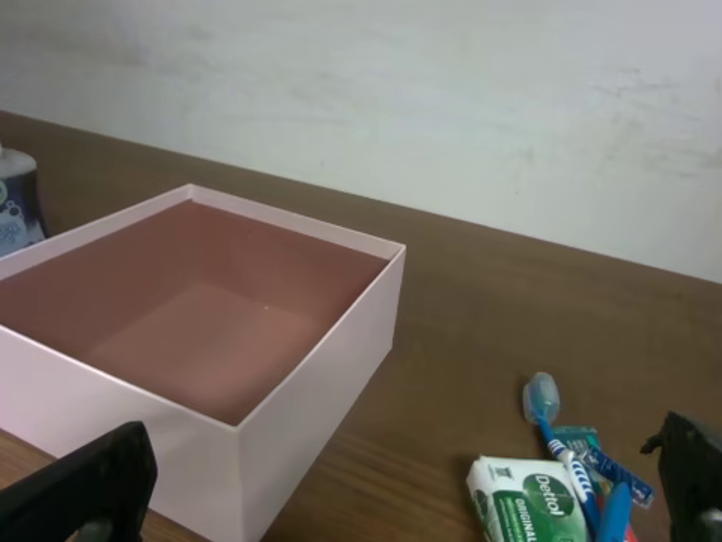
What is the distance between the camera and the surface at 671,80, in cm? 47.0 centimeters
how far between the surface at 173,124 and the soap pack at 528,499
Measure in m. 0.697 meters
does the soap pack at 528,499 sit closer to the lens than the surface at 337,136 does yes
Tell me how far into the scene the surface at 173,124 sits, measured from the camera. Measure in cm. 73.6 centimeters
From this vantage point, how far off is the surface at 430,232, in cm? 58.5 centimeters
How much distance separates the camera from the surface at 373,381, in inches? 13.9 inches
